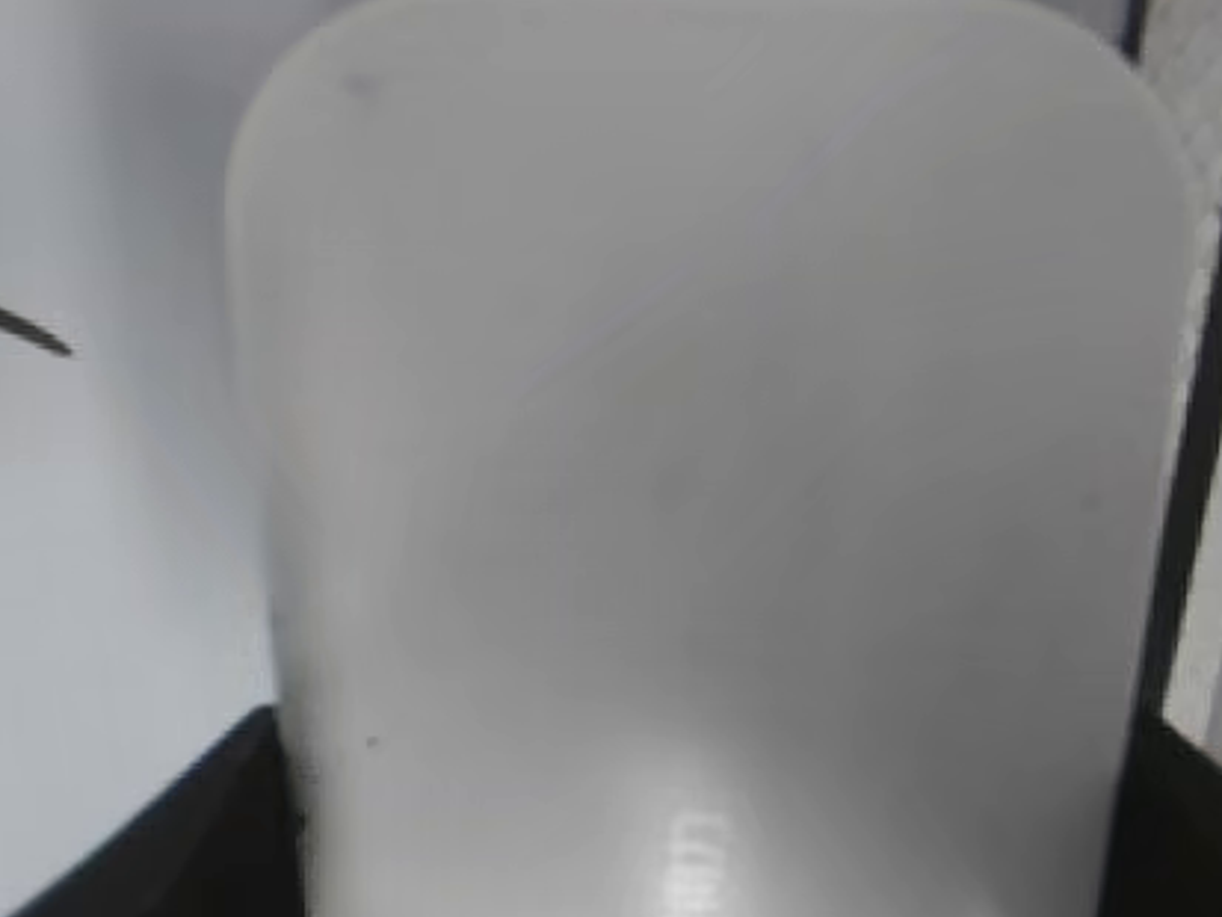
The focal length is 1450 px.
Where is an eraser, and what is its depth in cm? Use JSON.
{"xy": [699, 430], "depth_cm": 9.8}
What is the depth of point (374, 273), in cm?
9.5
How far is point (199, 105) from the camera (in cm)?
11.7
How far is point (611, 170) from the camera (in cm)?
9.3
